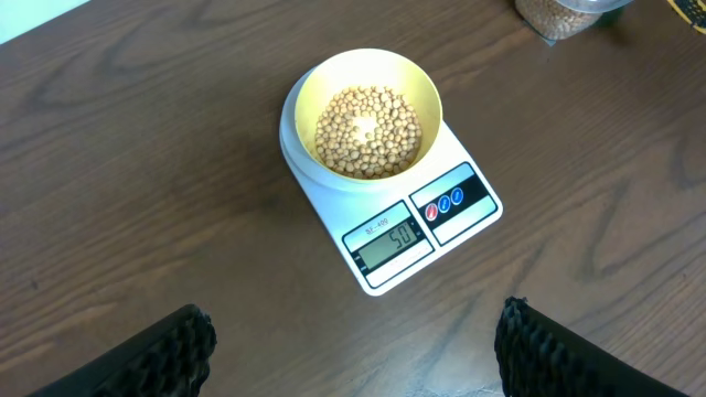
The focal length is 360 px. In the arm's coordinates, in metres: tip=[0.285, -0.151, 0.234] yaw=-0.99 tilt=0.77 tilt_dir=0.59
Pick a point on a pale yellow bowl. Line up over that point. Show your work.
Pale yellow bowl: at (366, 67)
Spot straight below the gripper: (357, 320)
Offset right in the picture ≈ 0.008 m
Offset up in the picture ≈ 0.211 m
Picture right, in the arm's axes = (cos(yaw), sin(yaw)) = (cos(-0.99), sin(-0.99)) = (0.549, -0.836)
Picture up, in the arm's axes = (-sin(yaw), cos(yaw)) = (0.836, 0.549)
Move = offset right × picture right + offset up × picture up = 0.008 × (0.549, -0.836) + 0.211 × (0.836, 0.549) = (0.181, 0.109) m
Target = tip + move = (0.285, -0.151) + (0.181, 0.109) = (0.466, -0.042) m
Length of the move = √(0.181² + 0.109²) = 0.211 m
Lined up before the move (within 0.02 m)? 0.211 ≥ 0.02, so no
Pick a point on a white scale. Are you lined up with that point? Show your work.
White scale: at (398, 222)
Spot straight below the gripper: (357, 320)
Offset right in the picture ≈ 0.038 m
Offset up in the picture ≈ 0.085 m
Picture right, in the arm's axes = (cos(yaw), sin(yaw)) = (cos(-0.99), sin(-0.99)) = (0.549, -0.836)
Picture up, in the arm's axes = (-sin(yaw), cos(yaw)) = (0.836, 0.549)
Move = offset right × picture right + offset up × picture up = 0.038 × (0.549, -0.836) + 0.085 × (0.836, 0.549) = (0.092, 0.015) m
Target = tip + move = (0.285, -0.151) + (0.092, 0.015) = (0.377, -0.136) m
Length of the move = √(0.092² + 0.015²) = 0.093 m
Lined up (within 0.02 m)? 0.093 ≥ 0.02, so no
